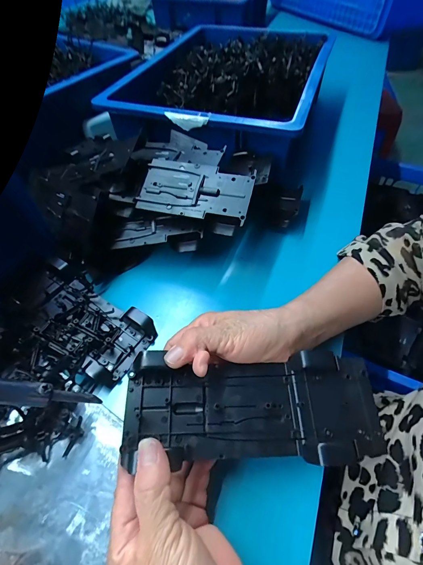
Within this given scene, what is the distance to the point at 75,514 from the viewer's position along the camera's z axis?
0.747ft

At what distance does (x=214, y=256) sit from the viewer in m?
0.40

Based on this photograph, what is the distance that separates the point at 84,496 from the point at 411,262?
1.194 ft

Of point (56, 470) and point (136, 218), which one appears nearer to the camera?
point (56, 470)

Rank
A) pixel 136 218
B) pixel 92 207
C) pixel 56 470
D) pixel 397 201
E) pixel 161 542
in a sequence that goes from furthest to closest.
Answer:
pixel 397 201 > pixel 136 218 > pixel 92 207 > pixel 56 470 > pixel 161 542

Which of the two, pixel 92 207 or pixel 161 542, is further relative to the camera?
pixel 92 207

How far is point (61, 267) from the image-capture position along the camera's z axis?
35.8 centimetres

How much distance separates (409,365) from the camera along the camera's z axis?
2.667 ft

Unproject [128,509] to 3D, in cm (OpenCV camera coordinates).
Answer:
(-5.2, 14.2, 18.6)

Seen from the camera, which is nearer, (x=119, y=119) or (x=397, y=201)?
(x=119, y=119)

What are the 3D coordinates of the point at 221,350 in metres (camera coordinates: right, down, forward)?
(0.008, 0.053, 0.230)

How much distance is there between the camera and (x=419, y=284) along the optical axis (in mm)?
299

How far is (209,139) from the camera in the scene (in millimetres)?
432

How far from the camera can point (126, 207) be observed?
0.37 metres

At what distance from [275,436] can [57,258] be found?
312 mm

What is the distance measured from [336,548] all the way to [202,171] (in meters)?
0.39

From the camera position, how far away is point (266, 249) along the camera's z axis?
1.424ft

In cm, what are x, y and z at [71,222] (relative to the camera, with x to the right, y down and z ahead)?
(-17.0, -7.3, 35.8)

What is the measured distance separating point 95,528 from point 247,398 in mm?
148

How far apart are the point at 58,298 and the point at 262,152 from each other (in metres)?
0.33

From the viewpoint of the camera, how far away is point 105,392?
0.998ft

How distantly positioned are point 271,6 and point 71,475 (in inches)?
69.40

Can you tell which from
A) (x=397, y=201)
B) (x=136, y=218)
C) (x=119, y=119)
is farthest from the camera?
(x=397, y=201)
